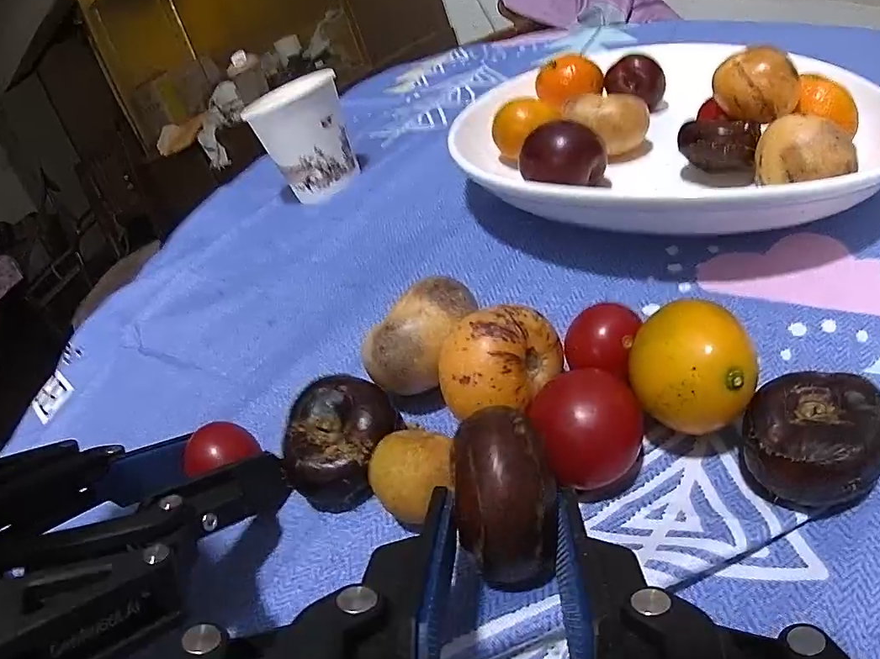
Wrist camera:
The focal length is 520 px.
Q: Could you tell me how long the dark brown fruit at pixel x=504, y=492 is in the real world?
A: Roughly 4.5 centimeters.
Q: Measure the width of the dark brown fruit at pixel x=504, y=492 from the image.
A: It's about 2.3 centimeters across.
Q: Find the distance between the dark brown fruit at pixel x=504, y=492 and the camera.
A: Depth: 11.3 centimeters.
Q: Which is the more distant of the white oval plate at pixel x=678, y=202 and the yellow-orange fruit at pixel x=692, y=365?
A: The white oval plate sits farther back.
